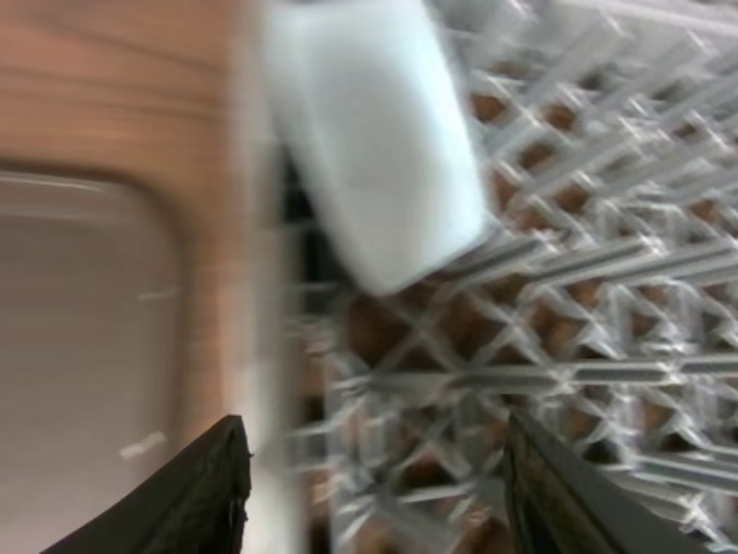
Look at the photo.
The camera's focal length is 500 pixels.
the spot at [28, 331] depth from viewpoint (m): 0.22
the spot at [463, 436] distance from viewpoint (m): 0.26
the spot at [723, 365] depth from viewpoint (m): 0.31
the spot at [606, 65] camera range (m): 0.31
